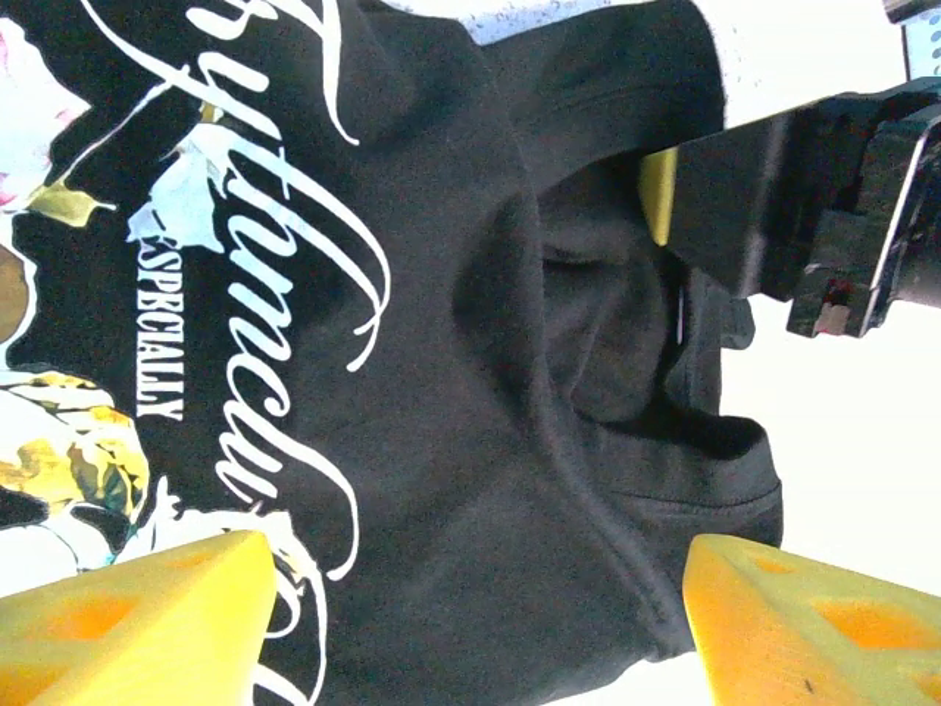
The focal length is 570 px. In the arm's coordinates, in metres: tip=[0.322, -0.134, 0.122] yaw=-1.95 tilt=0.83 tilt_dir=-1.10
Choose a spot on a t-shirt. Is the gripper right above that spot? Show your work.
T-shirt: at (341, 297)
Going straight down, the gripper lands at: (303, 500)
Gap right in the picture ≈ 0.003 m
Gap up in the picture ≈ 0.055 m
Picture right, in the arm's axes = (cos(yaw), sin(yaw)) = (cos(-1.95), sin(-1.95)) = (-0.370, -0.929)
Picture up, in the arm's axes = (-sin(yaw), cos(yaw)) = (0.929, -0.370)
Move = gap right · picture right + gap up · picture up = 0.003 · (-0.370, -0.929) + 0.055 · (0.929, -0.370) = (0.050, -0.023) m
Target = tip + move = (0.322, -0.134) + (0.050, -0.023) = (0.372, -0.157) m
Distance to move = √(0.050² + (-0.023)²) = 0.055 m
Lined up (within 0.02 m)? 0.055 ≥ 0.02, so no
